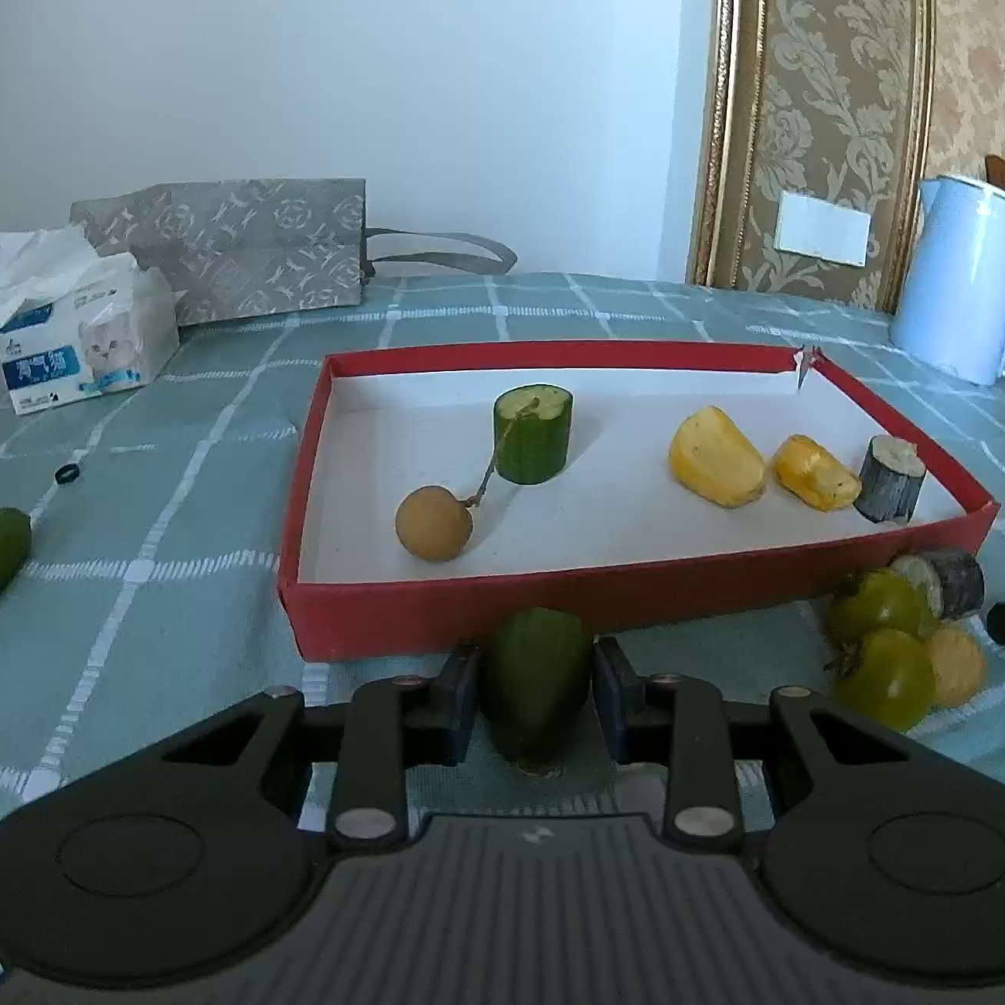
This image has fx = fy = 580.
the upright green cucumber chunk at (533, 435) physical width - 3.2 centimetres
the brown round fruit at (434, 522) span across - 2.8 centimetres
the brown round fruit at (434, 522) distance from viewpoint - 20.2 centimetres
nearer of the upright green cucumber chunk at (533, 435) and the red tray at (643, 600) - The red tray
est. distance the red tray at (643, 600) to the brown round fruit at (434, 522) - 7.7 centimetres
